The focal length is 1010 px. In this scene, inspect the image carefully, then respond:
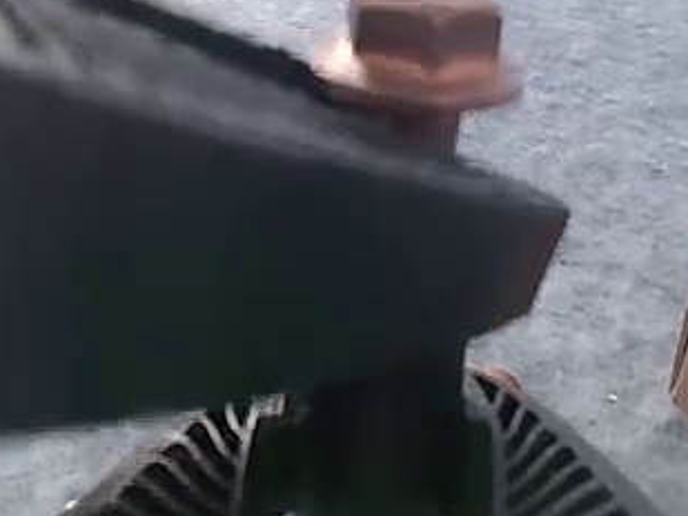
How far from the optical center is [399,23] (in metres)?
0.090

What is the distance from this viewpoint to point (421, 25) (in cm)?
8.9

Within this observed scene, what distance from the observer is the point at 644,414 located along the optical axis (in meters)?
0.205

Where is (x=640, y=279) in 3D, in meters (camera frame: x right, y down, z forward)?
(0.072, 0.005, 0.243)

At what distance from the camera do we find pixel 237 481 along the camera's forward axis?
0.108 metres

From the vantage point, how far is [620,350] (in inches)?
8.73

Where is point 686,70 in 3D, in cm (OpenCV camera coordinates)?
(11.9, -6.5, 33.9)

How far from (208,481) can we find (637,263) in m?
0.167

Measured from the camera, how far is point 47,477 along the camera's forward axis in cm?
19.0

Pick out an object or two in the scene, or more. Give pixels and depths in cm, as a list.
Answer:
- black sleeve [377,485]: 11.8 cm

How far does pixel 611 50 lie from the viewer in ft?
1.148

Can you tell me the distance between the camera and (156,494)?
0.104m

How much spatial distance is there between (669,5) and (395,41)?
1.078 ft
